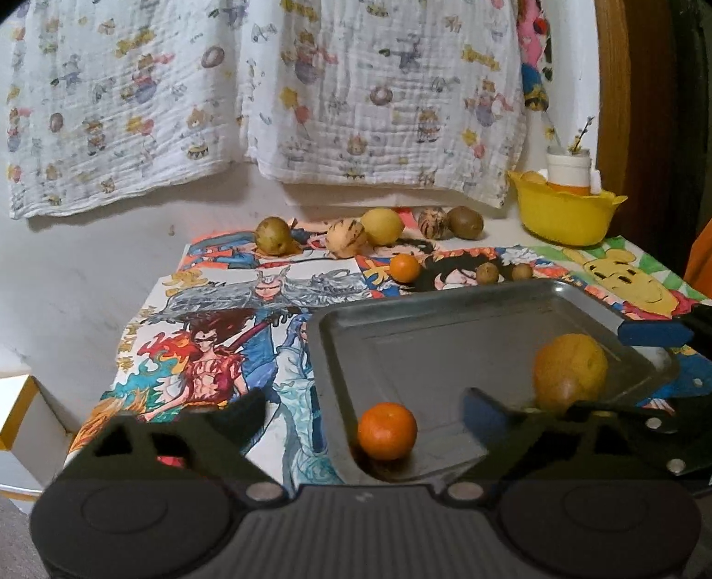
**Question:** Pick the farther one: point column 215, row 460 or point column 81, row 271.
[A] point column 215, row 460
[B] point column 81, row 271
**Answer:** [B] point column 81, row 271

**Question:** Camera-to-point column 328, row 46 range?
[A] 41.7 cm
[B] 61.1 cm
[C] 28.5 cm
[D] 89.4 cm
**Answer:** [A] 41.7 cm

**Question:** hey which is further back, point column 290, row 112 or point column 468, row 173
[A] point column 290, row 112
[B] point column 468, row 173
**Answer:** [B] point column 468, row 173

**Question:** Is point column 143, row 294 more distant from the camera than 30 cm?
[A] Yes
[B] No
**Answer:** [A] Yes

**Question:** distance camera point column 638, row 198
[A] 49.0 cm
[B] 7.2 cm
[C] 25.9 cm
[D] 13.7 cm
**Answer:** [A] 49.0 cm

